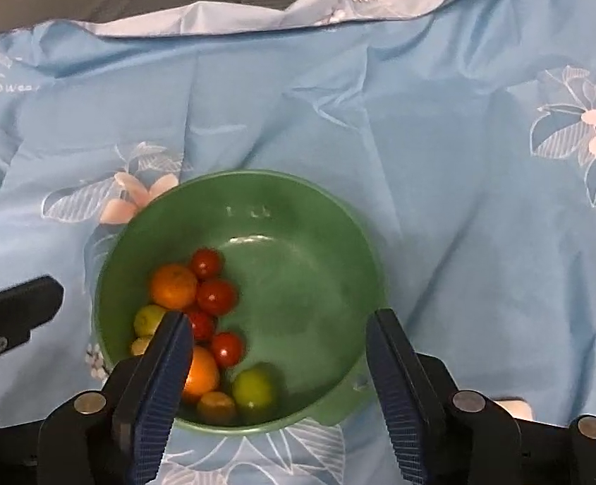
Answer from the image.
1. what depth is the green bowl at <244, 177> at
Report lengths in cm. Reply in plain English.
The camera is 34.2 cm from the green bowl at <244, 177>.
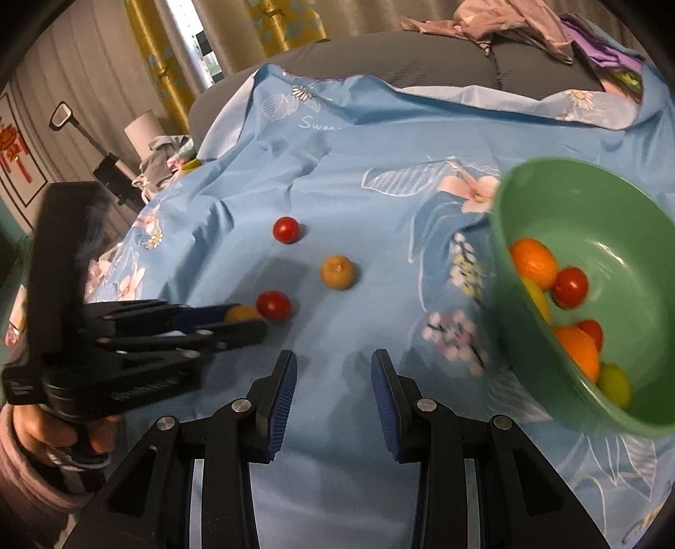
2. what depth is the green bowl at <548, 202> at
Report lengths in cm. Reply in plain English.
The camera is 14.6 cm from the green bowl at <548, 202>.
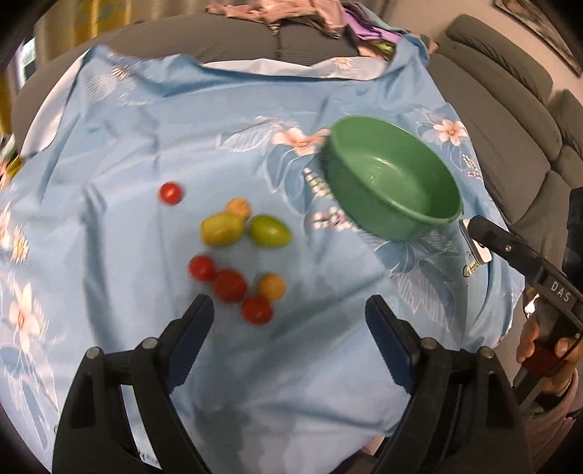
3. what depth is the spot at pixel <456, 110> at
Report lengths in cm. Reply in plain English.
The camera is 50.6 cm from the spot at pixel <456, 110>.
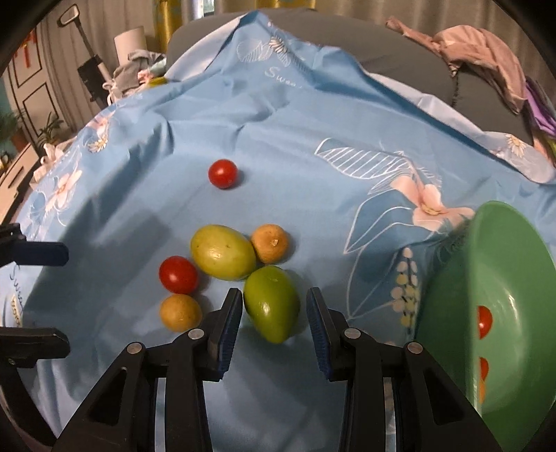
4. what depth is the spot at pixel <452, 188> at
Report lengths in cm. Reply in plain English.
The camera is 20.0 cm from the spot at pixel <452, 188>.
